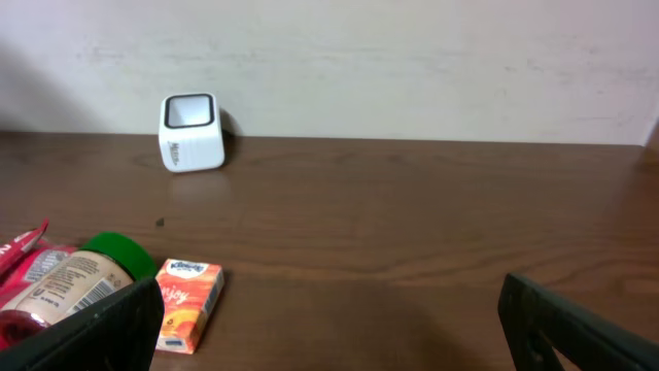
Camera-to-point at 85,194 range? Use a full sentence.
The distance from the camera to the point at 85,194 is 44.6 cm.

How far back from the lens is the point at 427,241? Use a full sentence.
Along the camera's viewing axis, the point at 427,241 is 36.4 cm out.

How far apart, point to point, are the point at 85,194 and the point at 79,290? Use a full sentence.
The 3D distance between the point at 85,194 and the point at 79,290 comes to 27.1 cm.

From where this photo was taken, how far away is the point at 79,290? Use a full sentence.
The point at 79,290 has a depth from the camera of 23.0 cm.

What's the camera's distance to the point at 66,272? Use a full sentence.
Seen from the camera, the point at 66,272 lies at a depth of 23.7 cm.

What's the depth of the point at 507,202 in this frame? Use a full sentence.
The point at 507,202 is at a depth of 43.0 cm.

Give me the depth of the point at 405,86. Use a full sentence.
The range from the camera to the point at 405,86 is 55.2 cm.

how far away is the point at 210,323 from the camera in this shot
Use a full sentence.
The estimated depth of the point at 210,323 from the camera is 27.7 cm.

